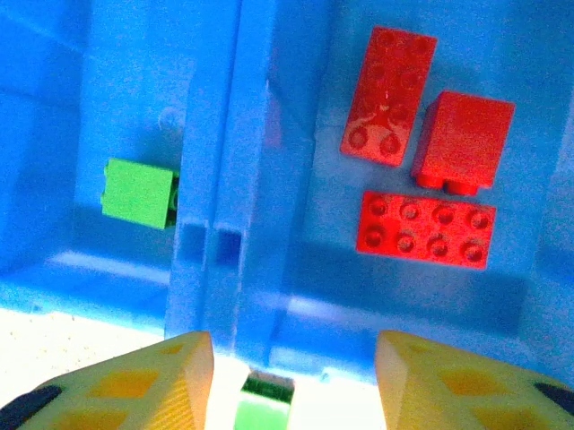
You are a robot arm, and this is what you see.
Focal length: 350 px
Query: i need the depth for the green brick seen at (265, 408)
Report lengths in inches. A rough figure will do. Leave out the unit.
Result: 8
Query: Work out how far the red bricks seen at (423, 228) is from the camera's viewpoint. Report lengths in inches. A rough figure will do. Leave out the unit.
Result: 7
Query: Guess how far the point at (223, 189) is from the lens. Report lengths in inches. A rough figure will do. Leave out the unit.
Result: 4
Query: Distance, the point at (223, 189) to the red bricks seen at (423, 228)? Report lengths in inches. A rough figure will do. Leave out the unit.
Result: 5
Query: Between the point at (143, 358) and the point at (220, 150), what's closest to the camera?
Result: point at (143, 358)
Query: What's the camera's distance to the point at (555, 23)? Report lengths in inches. A rough figure will do. Leave out the unit.
Result: 7
Query: Camera distance of the point at (64, 252)? Report lengths in inches. A rough figure will do. Leave out the unit.
Result: 9
